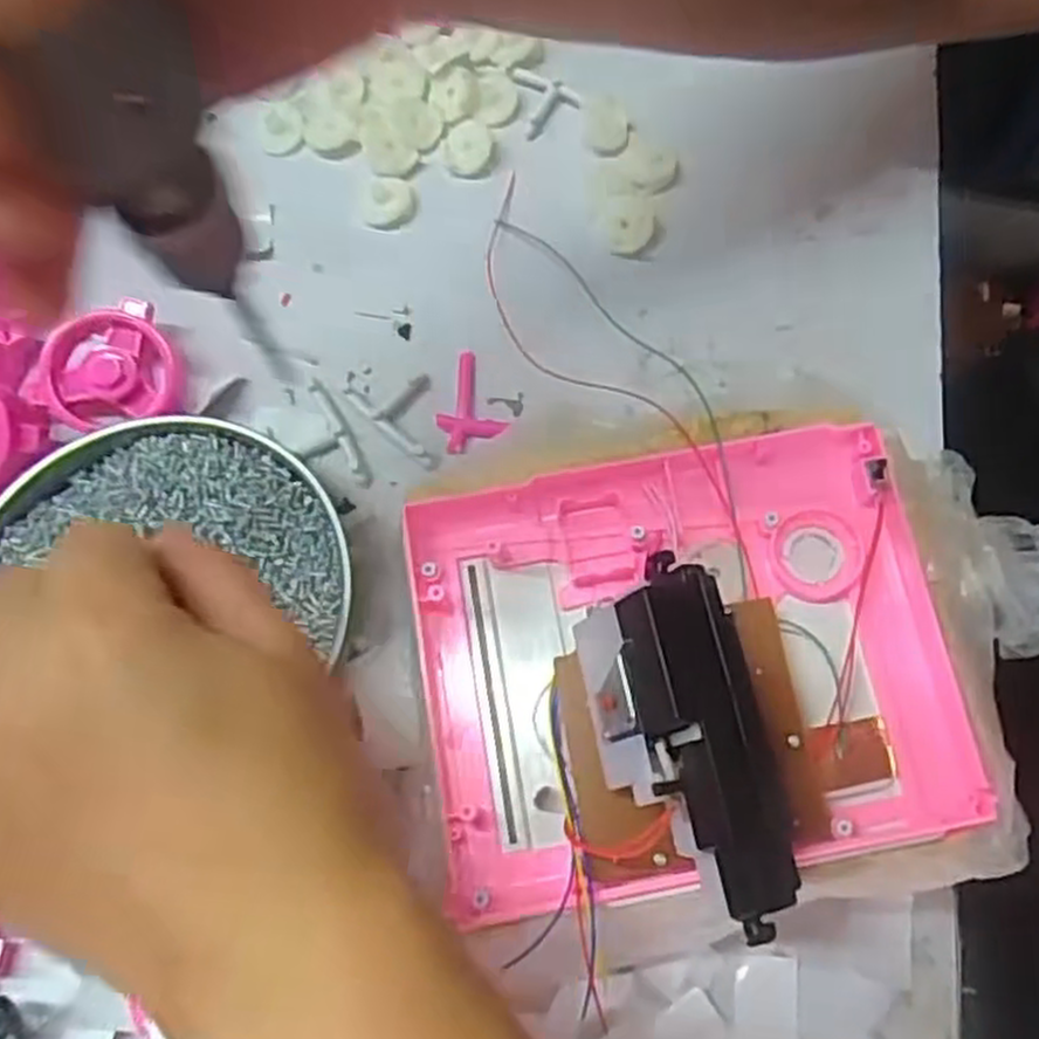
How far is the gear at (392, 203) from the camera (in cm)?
38.6
